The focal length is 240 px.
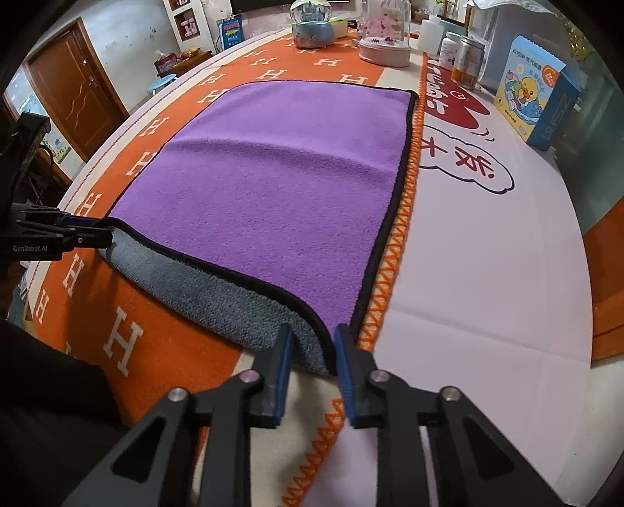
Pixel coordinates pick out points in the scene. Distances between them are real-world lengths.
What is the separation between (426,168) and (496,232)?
8.9cm

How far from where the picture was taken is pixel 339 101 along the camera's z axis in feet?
0.79

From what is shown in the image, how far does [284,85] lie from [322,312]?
1.063 feet

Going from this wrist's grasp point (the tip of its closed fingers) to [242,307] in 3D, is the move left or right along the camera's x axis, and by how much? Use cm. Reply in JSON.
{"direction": "left", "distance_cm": 4.5}

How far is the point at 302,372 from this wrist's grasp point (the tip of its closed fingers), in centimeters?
2.8

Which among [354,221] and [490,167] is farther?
[490,167]

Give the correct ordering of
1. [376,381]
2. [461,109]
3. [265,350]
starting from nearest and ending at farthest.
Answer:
[376,381], [265,350], [461,109]

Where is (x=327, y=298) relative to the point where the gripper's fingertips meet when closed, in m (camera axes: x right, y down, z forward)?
(0.007, -0.018, 0.019)

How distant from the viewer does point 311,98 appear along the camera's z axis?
249mm

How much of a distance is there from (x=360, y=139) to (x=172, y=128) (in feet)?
0.94

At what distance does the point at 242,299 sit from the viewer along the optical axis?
0.467 feet

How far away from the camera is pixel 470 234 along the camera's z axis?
165mm

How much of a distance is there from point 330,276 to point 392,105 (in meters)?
0.24

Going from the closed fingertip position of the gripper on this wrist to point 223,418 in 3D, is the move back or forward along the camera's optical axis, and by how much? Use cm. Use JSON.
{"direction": "back", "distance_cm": 7.3}

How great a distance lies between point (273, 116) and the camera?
236 millimetres

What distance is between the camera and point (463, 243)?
0.16 meters

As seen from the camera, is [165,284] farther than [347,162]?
No

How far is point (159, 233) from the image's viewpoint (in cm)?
18.2

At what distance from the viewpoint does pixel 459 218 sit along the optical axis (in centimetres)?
17.2

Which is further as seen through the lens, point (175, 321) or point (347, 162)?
point (347, 162)

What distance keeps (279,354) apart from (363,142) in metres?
0.20

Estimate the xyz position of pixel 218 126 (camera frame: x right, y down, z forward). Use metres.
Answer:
(-0.116, -0.175, 0.240)

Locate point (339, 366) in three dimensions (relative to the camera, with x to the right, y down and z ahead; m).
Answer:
(0.012, 0.046, 0.104)

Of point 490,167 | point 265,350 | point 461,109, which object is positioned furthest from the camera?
point 461,109

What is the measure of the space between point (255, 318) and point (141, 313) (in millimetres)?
109

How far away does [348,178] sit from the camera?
186 millimetres

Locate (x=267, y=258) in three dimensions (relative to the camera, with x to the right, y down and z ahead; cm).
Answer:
(-3.2, -0.7, 16.2)
